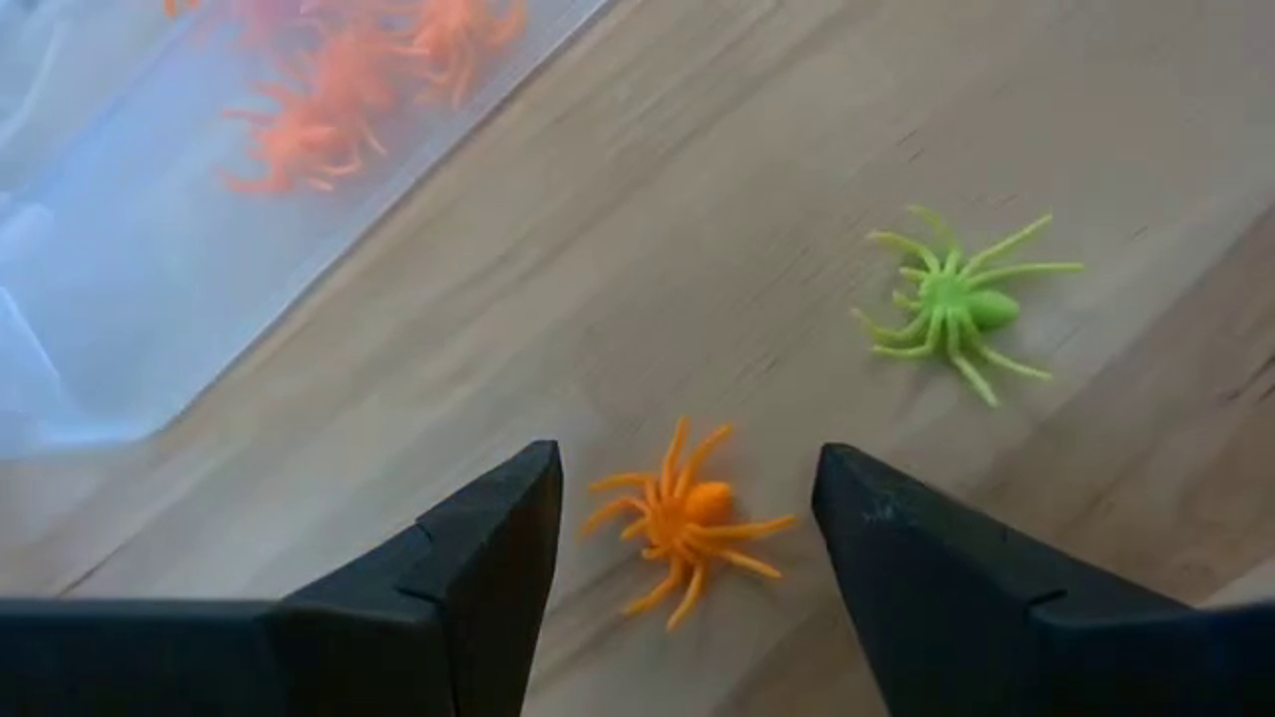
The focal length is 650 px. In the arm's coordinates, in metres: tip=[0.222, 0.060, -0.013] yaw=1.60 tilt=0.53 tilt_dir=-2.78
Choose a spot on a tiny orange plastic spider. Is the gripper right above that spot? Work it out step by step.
Tiny orange plastic spider: at (682, 520)
Going straight down, the gripper lands at: (703, 476)
Error right in the image ≈ -0.004 m
Error up in the image ≈ -0.008 m
Image right, in the arm's axes = (cos(yaw), sin(yaw)) = (cos(1.60), sin(1.60)) = (-0.029, 1.000)
Image up, in the arm's axes = (-sin(yaw), cos(yaw)) = (-1.000, -0.029)
Move = error right × image right + error up × image up = -0.004 × (-0.029, 1.000) + (-0.008) × (-1.000, -0.029) = (0.008, -0.004) m
Goal = tip + move = (0.222, 0.060) + (0.008, -0.004) = (0.230, 0.056) m
Distance to move = √(0.008² + (-0.004)²) = 0.009 m
Lined up (within 0.02 m)? 0.009 < 0.02, so yes
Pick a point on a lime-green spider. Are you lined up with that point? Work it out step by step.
Lime-green spider: at (957, 305)
Going straight down, the gripper lands at: (703, 476)
Error right in the image ≈ 0.043 m
Error up in the image ≈ 0.028 m
Image right, in the arm's axes = (cos(yaw), sin(yaw)) = (cos(1.60), sin(1.60)) = (-0.029, 1.000)
Image up, in the arm's axes = (-sin(yaw), cos(yaw)) = (-1.000, -0.029)
Move = error right × image right + error up × image up = 0.043 × (-0.029, 1.000) + 0.028 × (-1.000, -0.029) = (-0.029, 0.042) m
Goal = tip + move = (0.222, 0.060) + (-0.029, 0.042) = (0.193, 0.102) m
Distance to move = √((-0.029)² + 0.042²) = 0.051 m
Lined up (within 0.02 m)? 0.051 ≥ 0.02, so no
